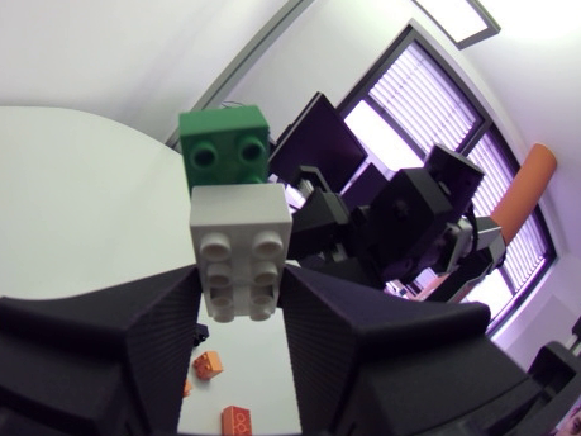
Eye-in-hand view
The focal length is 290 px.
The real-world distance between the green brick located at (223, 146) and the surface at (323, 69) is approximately 220.6 cm.
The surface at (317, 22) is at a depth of 186.1 cm.
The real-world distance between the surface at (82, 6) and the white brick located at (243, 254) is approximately 64.6 cm.
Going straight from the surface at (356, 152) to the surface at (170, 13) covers 129.5 cm.
